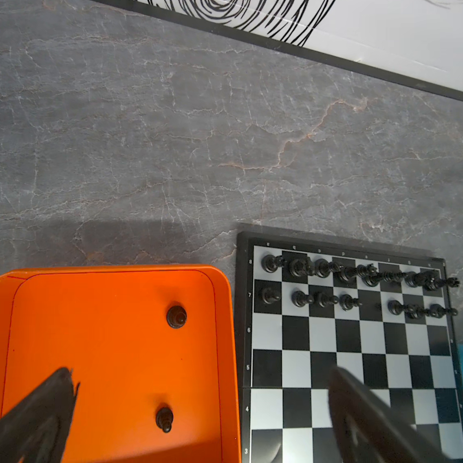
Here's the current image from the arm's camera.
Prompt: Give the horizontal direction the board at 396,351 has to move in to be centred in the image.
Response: left

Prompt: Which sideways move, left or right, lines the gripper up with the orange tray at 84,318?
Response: left

